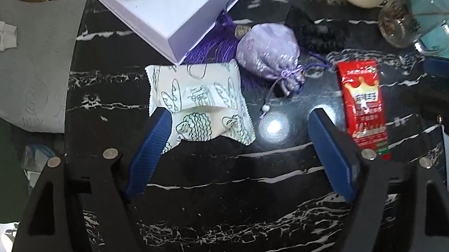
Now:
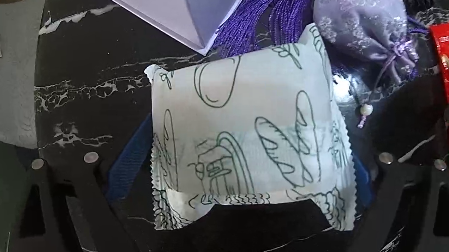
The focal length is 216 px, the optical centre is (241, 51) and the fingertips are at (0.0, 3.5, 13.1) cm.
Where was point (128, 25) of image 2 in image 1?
[139, 44]
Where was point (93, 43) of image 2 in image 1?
[116, 51]
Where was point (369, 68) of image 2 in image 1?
[267, 83]
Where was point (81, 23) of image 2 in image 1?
[109, 38]
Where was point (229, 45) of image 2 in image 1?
[192, 62]
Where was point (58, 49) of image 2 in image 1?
[91, 51]
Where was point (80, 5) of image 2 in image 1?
[109, 26]
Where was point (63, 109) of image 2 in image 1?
[91, 86]
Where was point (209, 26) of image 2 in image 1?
[181, 52]
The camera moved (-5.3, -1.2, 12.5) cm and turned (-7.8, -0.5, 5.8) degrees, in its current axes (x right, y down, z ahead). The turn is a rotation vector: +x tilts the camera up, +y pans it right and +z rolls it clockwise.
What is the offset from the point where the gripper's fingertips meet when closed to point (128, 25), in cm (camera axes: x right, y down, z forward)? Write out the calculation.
In image 1: (139, 44)
Lens distortion: too large to triangulate
Depth by eye ~ 16.5 cm
Right of the camera ~ -9.7 cm
Down from the camera ~ -2.3 cm
Offset = (right, down, depth) - fingertips = (-9.7, -2.3, 16.5) - (0.0, 3.5, 13.1) = (-9.7, -5.8, 3.4) cm
Between the fingers? no
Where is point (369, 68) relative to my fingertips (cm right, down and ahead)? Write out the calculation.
In image 1: (267, 83)
Lens distortion: too large to triangulate
Depth by eye ~ 14.1 cm
Right of the camera ~ 9.5 cm
Down from the camera ~ 1.2 cm
Offset = (right, down, depth) - fingertips = (9.5, 1.2, 14.1) - (0.0, 3.5, 13.1) = (9.5, -2.3, 1.0) cm
Between the fingers? no
